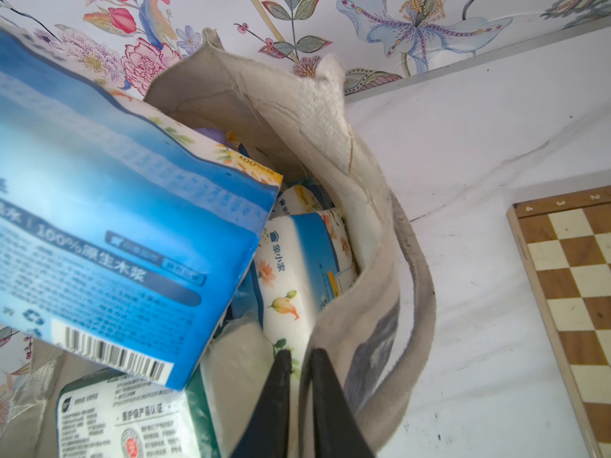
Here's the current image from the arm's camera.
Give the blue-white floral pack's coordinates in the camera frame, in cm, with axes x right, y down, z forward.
(-6.5, -0.2, 8.6)

